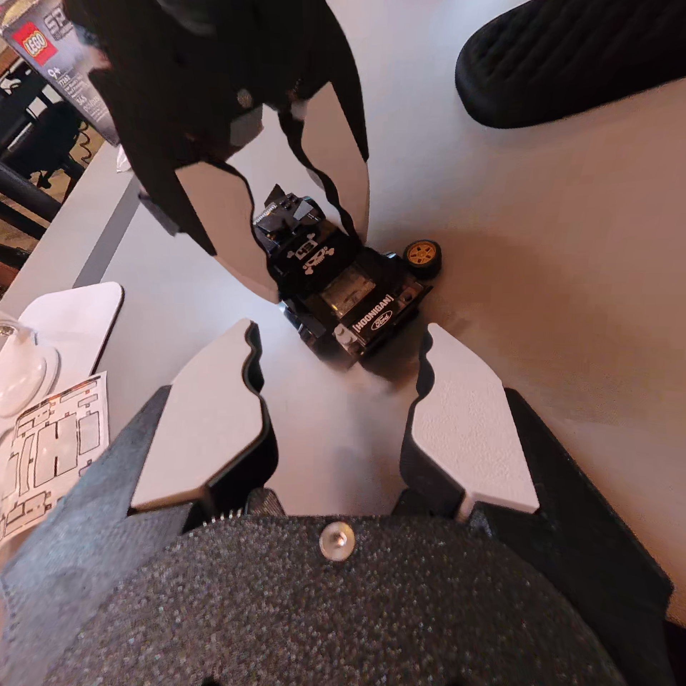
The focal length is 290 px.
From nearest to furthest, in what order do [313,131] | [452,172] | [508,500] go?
[508,500], [313,131], [452,172]

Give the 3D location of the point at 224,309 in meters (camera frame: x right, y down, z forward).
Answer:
(-0.100, -0.029, 0.243)

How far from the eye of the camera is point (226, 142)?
131 mm

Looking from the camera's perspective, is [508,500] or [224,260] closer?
[508,500]

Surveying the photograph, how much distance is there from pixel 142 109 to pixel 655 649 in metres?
0.184

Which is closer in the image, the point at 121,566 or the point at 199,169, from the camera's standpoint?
the point at 121,566

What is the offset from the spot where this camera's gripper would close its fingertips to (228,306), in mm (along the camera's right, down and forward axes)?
(-96, -21, 99)

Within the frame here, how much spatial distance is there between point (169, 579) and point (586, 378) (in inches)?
6.97

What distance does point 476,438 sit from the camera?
72mm

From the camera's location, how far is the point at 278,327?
0.217 metres

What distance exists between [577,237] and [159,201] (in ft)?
0.728

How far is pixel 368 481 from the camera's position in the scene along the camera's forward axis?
15.6cm

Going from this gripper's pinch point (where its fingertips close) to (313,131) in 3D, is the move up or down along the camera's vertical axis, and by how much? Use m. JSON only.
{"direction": "up", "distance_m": 0.090}

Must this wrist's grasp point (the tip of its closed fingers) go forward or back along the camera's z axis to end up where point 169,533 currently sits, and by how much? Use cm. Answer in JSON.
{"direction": "back", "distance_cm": 9.1}

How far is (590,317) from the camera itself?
0.497 ft

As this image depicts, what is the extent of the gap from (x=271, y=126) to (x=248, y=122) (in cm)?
24.6

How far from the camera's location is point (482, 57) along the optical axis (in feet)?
0.743

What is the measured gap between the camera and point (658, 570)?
106 mm

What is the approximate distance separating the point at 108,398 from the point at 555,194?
37.1 cm

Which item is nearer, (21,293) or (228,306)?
(228,306)

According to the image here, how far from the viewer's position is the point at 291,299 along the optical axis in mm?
183

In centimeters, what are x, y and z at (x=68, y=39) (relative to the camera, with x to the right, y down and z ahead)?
(-35.5, -39.2, 37.2)

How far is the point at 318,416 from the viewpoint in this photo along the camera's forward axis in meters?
0.179

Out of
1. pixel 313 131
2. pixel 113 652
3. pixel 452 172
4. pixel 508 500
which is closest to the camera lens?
pixel 113 652

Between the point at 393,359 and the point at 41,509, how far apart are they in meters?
0.271

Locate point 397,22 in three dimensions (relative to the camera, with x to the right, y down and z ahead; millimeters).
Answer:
(62, -365, 328)

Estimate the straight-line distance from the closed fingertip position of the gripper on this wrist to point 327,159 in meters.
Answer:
0.084
